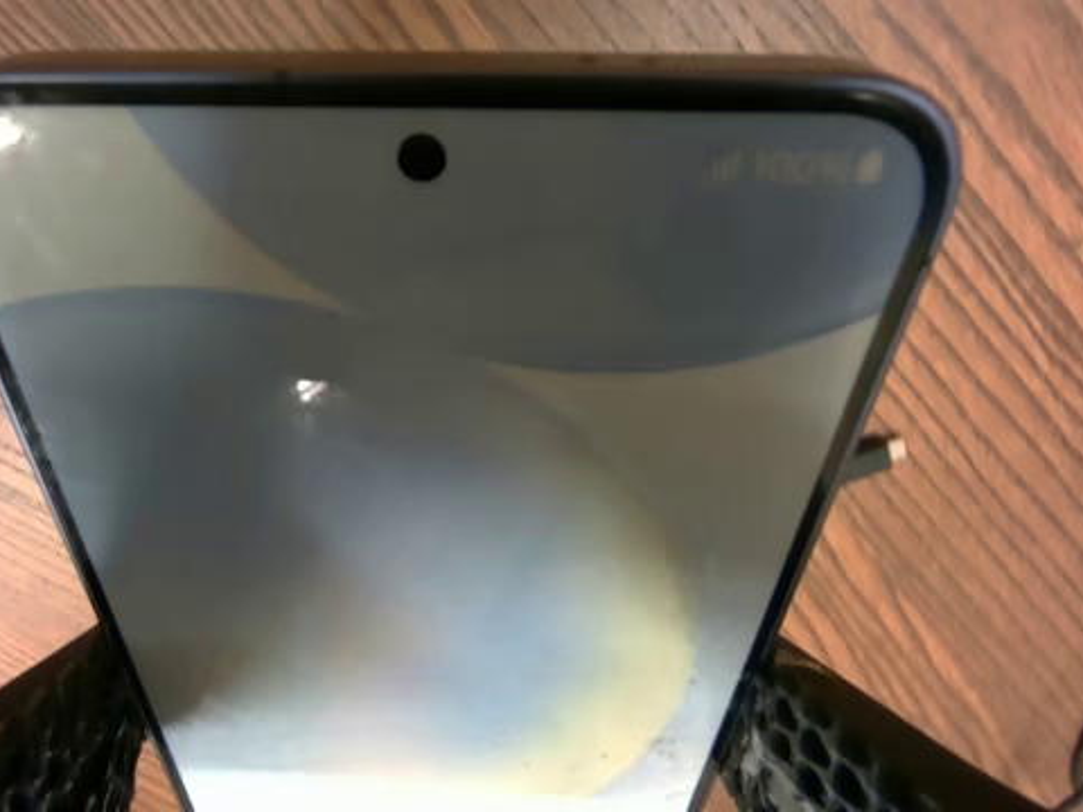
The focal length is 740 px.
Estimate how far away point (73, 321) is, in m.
0.062
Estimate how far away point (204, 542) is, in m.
0.075
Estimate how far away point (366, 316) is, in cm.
6.0
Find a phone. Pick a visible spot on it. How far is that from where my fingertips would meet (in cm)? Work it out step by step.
Where the fingertips would meet: at (443, 667), depth ~ 9.5 cm
Phone: at (436, 316), depth ~ 6.0 cm
Ahead = object depth - fingertip depth = 6.0 - 9.5 = -3.5 cm
Right of the fingertips ~ 0.0 cm
Down from the fingertips ~ -4.1 cm
Total distance = sqrt(ahead**2 + right**2 + down**2) = sqrt((-3.5)**2 + 0.0**2 + (-4.1)**2) = 5.4 cm
